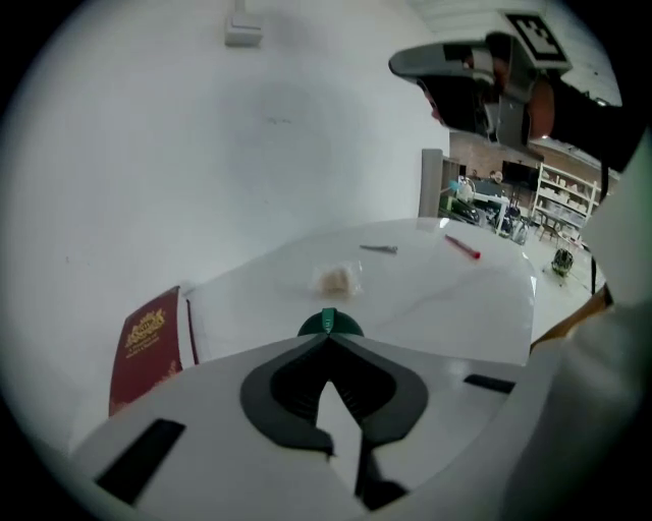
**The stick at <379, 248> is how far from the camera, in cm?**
around 35.0 centimeters

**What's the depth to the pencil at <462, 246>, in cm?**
around 31.2 centimeters

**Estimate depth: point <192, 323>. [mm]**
around 216 millimeters

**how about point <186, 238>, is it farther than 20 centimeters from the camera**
yep

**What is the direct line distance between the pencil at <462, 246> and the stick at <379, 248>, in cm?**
around 21.8 centimeters

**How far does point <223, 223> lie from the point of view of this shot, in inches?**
around 11.8 inches

